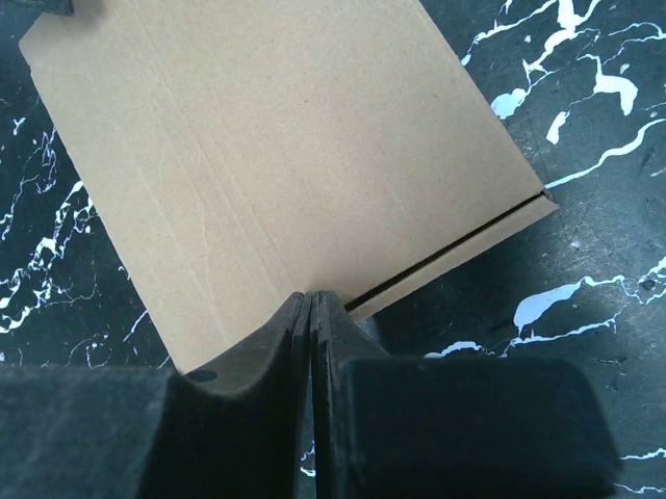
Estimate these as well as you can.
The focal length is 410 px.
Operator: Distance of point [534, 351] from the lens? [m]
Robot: It's roughly 0.154 m from the lens.
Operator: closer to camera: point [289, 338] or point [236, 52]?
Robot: Point [289, 338], by the look of it.
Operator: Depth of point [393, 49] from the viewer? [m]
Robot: I'd say 0.134 m.
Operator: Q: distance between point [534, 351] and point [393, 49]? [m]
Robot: I'd say 0.120 m.
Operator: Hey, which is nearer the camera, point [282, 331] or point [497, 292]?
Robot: Point [282, 331], it seems.
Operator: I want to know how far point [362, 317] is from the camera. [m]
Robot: About 0.146 m from the camera.
